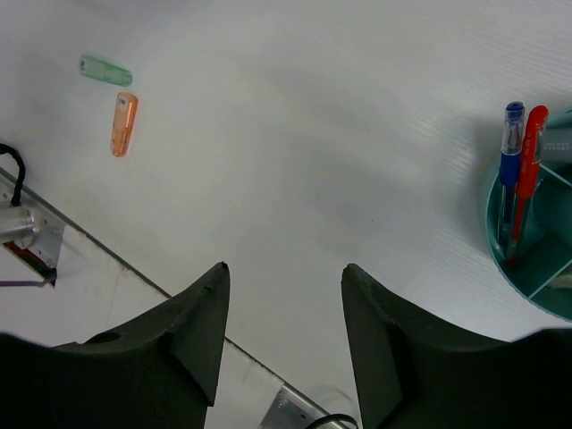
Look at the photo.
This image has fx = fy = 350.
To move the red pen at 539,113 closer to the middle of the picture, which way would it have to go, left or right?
Left.
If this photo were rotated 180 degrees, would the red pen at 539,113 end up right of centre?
No.
